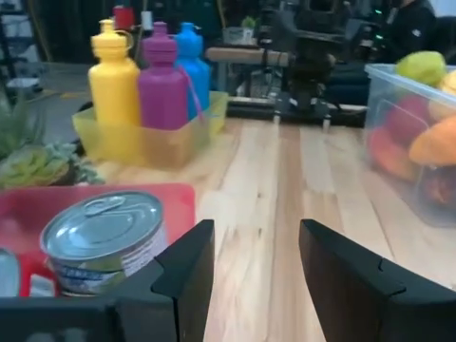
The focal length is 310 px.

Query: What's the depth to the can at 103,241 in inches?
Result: around 8.3 inches
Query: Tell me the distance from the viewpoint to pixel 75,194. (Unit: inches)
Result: around 11.7 inches
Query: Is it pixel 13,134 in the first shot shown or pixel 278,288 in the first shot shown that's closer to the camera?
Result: pixel 278,288 in the first shot shown
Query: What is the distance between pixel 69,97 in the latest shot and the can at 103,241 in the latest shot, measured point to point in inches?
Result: around 171.5 inches
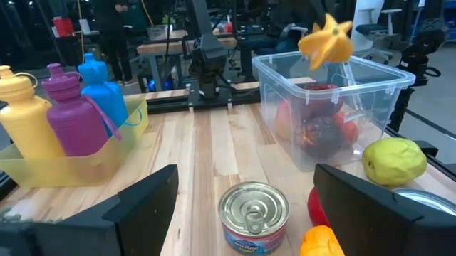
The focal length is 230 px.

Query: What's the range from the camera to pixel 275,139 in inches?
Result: around 19.0 inches
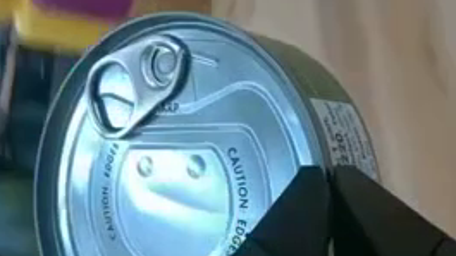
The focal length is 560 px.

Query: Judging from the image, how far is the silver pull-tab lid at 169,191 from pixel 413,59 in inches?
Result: around 5.8 inches
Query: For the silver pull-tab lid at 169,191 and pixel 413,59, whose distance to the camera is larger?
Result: pixel 413,59
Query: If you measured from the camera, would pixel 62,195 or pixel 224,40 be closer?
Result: pixel 224,40
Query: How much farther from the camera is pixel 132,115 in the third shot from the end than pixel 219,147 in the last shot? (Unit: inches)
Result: 13.9 inches
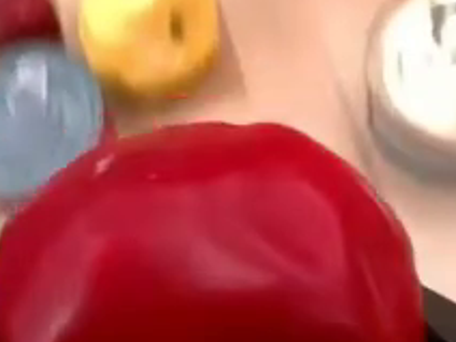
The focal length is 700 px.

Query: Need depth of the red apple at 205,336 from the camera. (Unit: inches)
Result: around 2.8 inches
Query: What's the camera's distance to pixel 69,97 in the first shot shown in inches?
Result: around 156.4 inches
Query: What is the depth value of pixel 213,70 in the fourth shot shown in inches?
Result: around 14.5 inches
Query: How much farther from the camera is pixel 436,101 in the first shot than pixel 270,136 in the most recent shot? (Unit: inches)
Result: 9.2 inches
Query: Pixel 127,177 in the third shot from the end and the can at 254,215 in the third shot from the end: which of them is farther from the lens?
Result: pixel 127,177 in the third shot from the end
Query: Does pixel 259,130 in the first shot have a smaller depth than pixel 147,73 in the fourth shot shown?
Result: no
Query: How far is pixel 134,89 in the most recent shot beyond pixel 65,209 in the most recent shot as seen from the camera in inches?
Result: around 10.3 inches
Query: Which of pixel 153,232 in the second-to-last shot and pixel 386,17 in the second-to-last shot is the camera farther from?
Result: pixel 386,17 in the second-to-last shot
